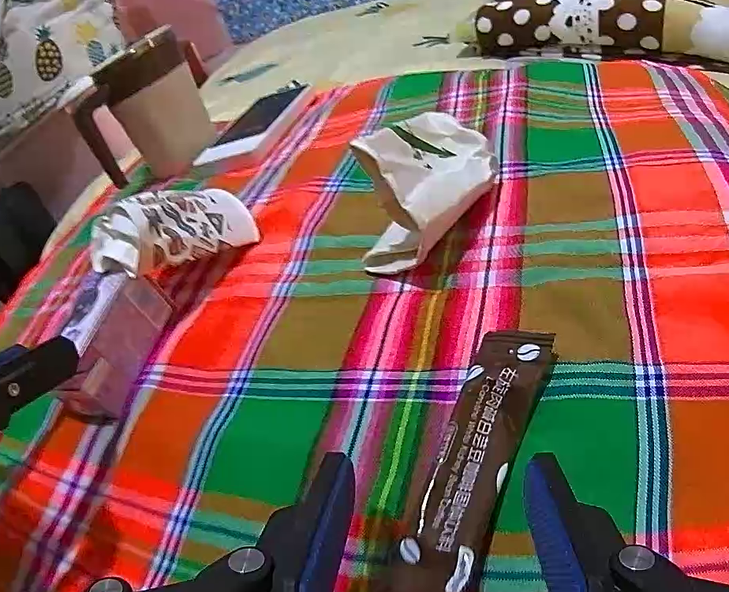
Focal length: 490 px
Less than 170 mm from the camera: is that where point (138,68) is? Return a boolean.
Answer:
False
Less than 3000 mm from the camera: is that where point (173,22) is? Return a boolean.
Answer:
True
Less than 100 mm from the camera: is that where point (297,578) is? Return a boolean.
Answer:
True
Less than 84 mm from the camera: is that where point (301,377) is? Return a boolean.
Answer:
False
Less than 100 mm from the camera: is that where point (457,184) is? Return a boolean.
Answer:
False
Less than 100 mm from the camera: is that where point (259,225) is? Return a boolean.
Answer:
False
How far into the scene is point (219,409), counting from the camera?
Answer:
About 191 mm.
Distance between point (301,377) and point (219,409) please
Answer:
About 38 mm.
